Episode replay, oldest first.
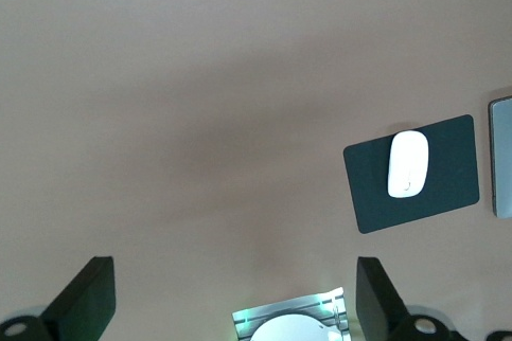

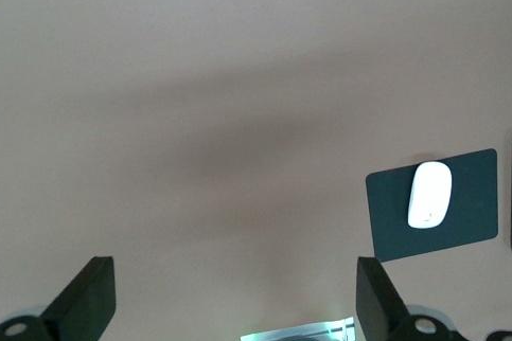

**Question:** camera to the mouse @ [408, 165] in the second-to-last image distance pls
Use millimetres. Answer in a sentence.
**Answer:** Relative to the camera, the mouse @ [408, 165] in the second-to-last image sits at a depth of 622 mm.

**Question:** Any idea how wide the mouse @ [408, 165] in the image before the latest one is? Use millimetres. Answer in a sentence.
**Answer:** The real-world width of the mouse @ [408, 165] in the image before the latest one is close to 58 mm.

